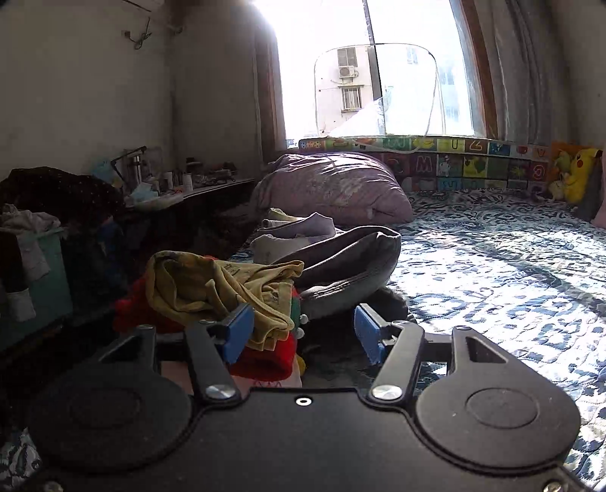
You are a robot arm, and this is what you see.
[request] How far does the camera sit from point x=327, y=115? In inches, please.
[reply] 64.1 inches
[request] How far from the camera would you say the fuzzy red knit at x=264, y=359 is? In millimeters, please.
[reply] 230 millimeters
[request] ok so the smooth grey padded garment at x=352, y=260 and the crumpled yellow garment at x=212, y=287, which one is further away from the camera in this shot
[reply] the smooth grey padded garment
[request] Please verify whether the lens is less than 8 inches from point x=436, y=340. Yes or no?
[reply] yes
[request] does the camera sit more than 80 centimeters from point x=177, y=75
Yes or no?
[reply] yes
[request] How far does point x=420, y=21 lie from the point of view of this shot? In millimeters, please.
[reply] 1362 millimeters
